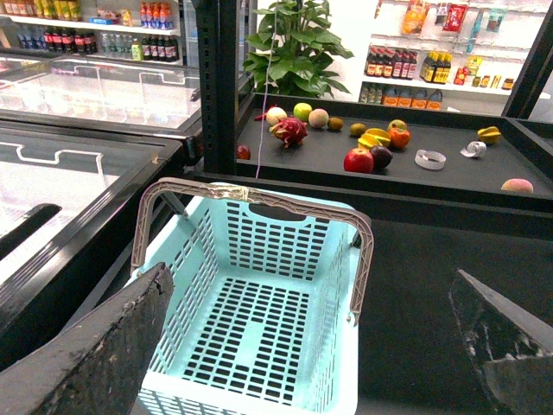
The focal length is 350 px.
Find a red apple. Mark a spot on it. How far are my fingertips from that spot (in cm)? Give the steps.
Where the fingertips would meet: pixel (310, 274), depth ≈ 10.2 cm
Red apple: pixel (358, 162), depth ≈ 111.0 cm
Ahead = object depth - fingertip depth = 111.0 - 10.2 = 100.8 cm
Right of the fingertips ≈ 25.4 cm
Down from the fingertips ≈ -18.0 cm
Straight-line distance = sqrt(ahead^2 + right^2 + down^2) = sqrt(100.8^2 + 25.4^2 + (-18.0)^2) = 105.5 cm
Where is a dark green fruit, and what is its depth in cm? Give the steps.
Location: (383, 156)
Edges: (379, 145), (384, 166)
Size in the image = sqrt((384 - 379)^2 + (166 - 145)^2) = 22 px
Actual size ≈ 7.3 cm
Distance = focal length * actual size / size in the image = 350 * 7.3 / 22 = 116.1 cm
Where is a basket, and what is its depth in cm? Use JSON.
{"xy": [257, 341], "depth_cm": 59.1}
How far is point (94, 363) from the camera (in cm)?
6.5
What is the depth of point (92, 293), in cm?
56.4
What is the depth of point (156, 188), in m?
0.42
